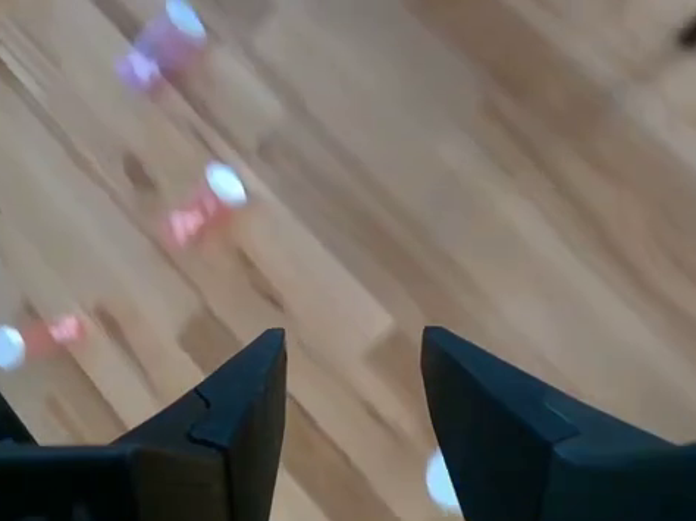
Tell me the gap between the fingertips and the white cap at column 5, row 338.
It's 16.4 in.
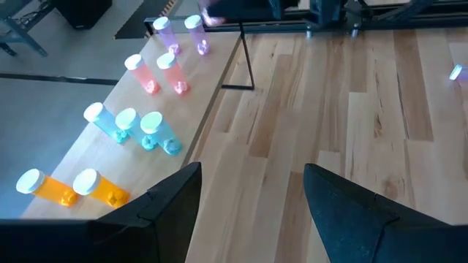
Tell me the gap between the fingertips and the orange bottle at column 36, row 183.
It's 10.6 in.
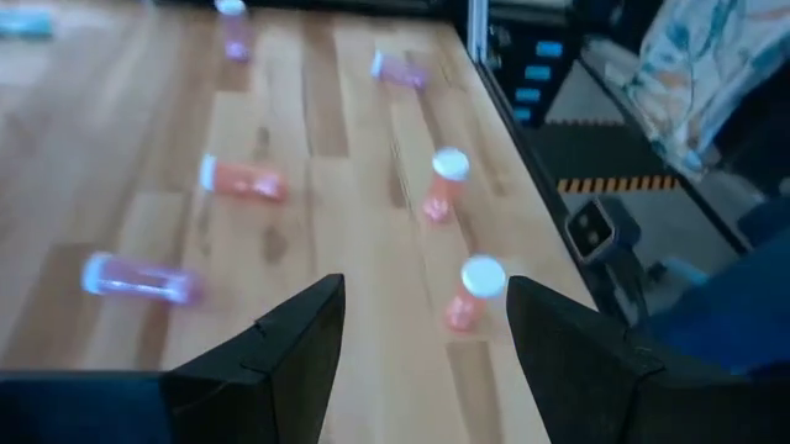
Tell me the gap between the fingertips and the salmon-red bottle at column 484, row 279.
It's 5.7 in.
